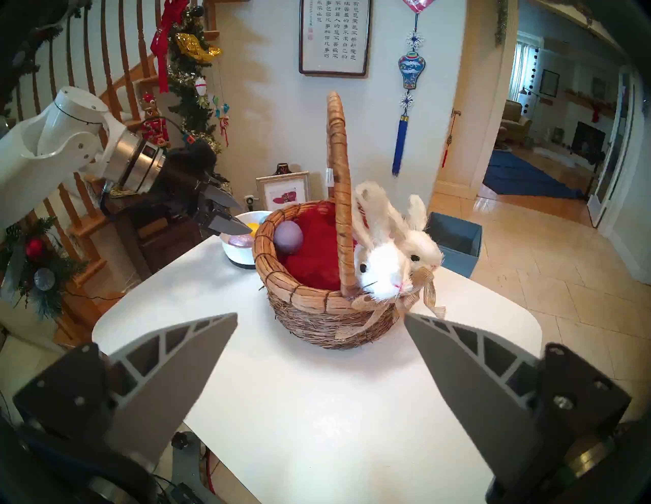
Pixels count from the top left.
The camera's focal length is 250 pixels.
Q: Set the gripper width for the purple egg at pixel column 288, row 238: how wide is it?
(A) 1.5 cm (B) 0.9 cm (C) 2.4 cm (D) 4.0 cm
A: (D)
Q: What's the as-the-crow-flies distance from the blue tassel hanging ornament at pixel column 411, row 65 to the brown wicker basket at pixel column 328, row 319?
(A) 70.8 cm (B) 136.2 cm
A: (B)
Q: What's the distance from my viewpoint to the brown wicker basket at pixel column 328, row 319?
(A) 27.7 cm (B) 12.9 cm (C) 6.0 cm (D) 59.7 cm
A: (A)
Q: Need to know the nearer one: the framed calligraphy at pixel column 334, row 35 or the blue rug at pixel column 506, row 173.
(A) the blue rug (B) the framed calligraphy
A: (B)
